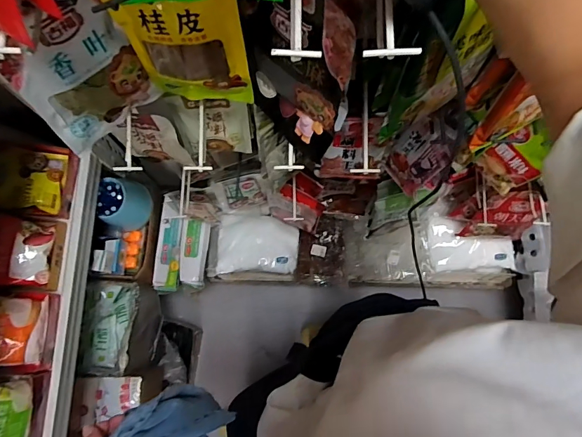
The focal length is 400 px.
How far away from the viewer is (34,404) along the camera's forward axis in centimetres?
74.0

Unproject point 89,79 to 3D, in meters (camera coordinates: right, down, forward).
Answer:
(-0.243, -0.165, 0.489)

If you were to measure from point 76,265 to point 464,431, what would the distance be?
0.87 meters

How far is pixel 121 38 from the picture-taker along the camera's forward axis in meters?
0.49

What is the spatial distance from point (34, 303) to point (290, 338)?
0.78 meters

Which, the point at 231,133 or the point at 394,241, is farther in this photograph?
the point at 394,241

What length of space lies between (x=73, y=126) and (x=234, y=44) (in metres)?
0.24

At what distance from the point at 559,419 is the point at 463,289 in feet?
3.71

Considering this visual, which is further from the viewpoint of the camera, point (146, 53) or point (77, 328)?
point (77, 328)

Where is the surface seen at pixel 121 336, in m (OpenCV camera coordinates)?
(-0.449, 0.316, 1.042)

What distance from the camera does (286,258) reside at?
44.05 inches

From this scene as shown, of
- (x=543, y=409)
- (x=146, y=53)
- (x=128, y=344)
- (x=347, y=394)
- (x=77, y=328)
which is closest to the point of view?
(x=543, y=409)

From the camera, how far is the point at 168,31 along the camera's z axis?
0.43m

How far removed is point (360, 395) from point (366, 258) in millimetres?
889

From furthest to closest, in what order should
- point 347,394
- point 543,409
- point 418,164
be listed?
point 418,164 > point 347,394 > point 543,409

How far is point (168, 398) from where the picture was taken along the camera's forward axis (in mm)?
463

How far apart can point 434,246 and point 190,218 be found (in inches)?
26.93

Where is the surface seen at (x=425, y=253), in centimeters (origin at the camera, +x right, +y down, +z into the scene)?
(38.3, 10.3, 115.8)

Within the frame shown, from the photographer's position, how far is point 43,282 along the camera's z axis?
0.83 metres

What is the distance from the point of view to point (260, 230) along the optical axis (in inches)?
45.66

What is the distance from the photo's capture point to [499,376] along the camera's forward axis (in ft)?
0.73

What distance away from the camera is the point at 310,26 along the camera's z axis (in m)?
0.41
